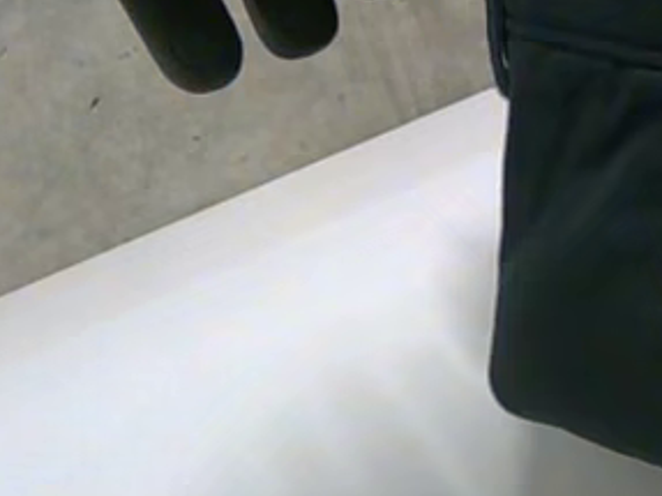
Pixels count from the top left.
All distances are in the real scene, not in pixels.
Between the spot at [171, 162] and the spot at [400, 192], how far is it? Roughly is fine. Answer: 18 centimeters.
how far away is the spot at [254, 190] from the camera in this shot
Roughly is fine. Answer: 68 centimeters.
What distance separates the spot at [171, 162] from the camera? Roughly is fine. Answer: 68 centimeters.
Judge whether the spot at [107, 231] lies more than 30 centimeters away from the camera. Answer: Yep.
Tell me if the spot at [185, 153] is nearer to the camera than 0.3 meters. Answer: Nope.
